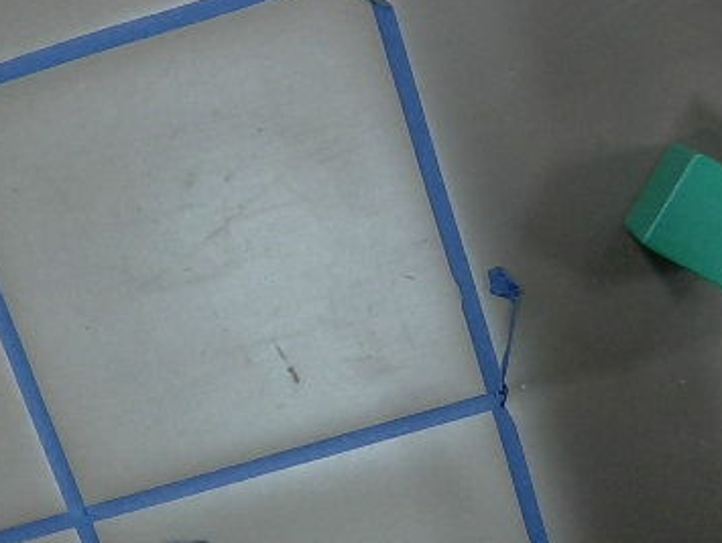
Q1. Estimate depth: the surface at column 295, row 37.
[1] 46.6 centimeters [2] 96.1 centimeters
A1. 1

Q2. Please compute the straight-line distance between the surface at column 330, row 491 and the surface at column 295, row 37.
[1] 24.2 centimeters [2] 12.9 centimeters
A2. 1

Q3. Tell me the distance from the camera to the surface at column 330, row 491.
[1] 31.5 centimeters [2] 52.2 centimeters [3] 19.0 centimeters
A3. 2

